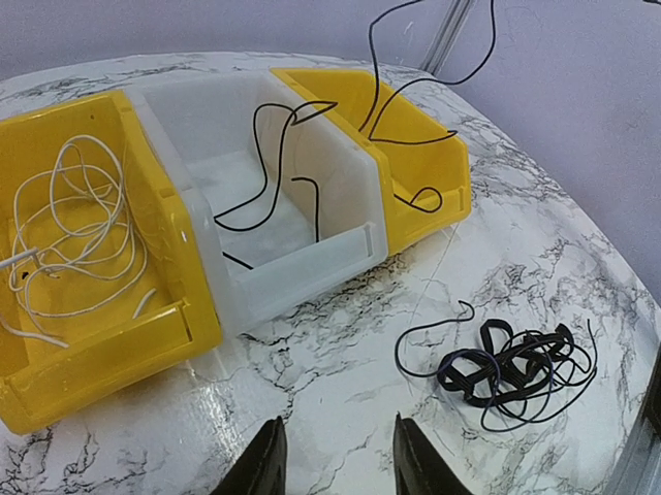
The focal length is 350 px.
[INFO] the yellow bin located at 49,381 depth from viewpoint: 10.8 cm
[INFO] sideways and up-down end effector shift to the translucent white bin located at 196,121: left by 11.2 cm; up by 8.0 cm
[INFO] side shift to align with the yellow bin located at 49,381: left by 12.5 cm
